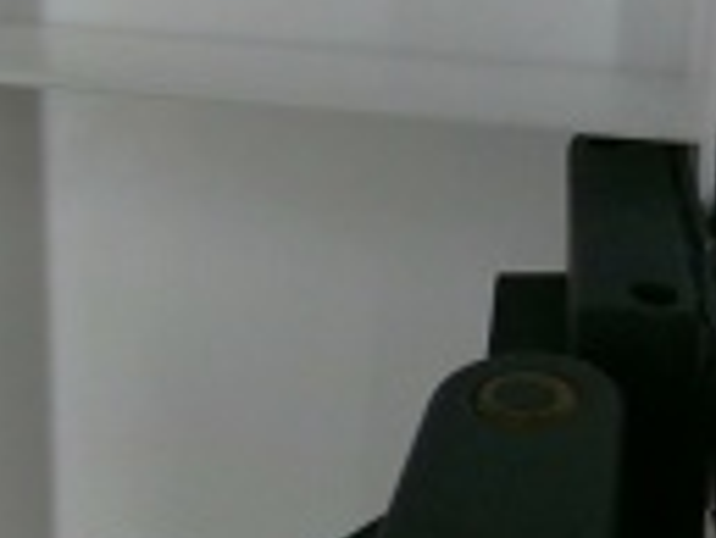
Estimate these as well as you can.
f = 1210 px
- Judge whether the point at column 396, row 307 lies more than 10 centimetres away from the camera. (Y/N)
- Y.
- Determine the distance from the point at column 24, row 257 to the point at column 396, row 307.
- Approximately 5.4 centimetres.
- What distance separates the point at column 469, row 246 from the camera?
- Approximately 15.9 centimetres.
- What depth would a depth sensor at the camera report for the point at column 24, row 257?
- Approximately 18.1 centimetres.
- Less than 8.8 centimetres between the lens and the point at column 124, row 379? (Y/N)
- N.
